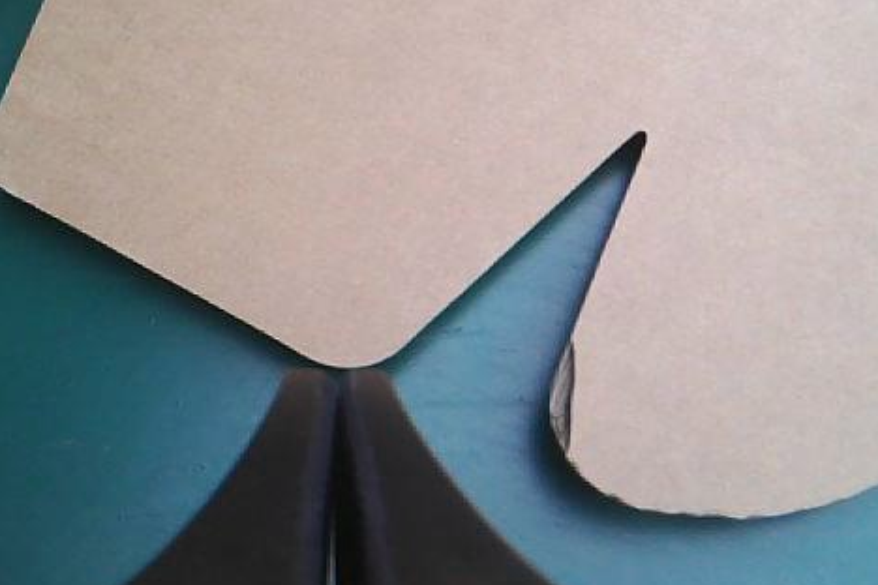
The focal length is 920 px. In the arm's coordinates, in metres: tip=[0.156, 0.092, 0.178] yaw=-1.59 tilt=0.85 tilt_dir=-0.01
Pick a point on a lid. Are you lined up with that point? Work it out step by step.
Lid: pixel (477, 32)
Going straight down, the gripper lands at: (327, 538)
Gap right in the image ≈ 0.041 m
Gap up in the image ≈ 0.136 m
Image right, in the arm's axes = (cos(yaw), sin(yaw)) = (cos(-1.59), sin(-1.59)) = (-0.019, -1.000)
Image up, in the arm's axes = (-sin(yaw), cos(yaw)) = (1.000, -0.019)
Move = gap right · image right + gap up · image up = 0.041 · (-0.019, -1.000) + 0.136 · (1.000, -0.019) = (0.135, -0.044) m
Target = tip + move = (0.156, 0.092) + (0.135, -0.044) = (0.291, 0.048) m
Length of the move = √(0.135² + (-0.044)²) = 0.142 m
Lined up (within 0.02 m)? 0.142 ≥ 0.02, so no
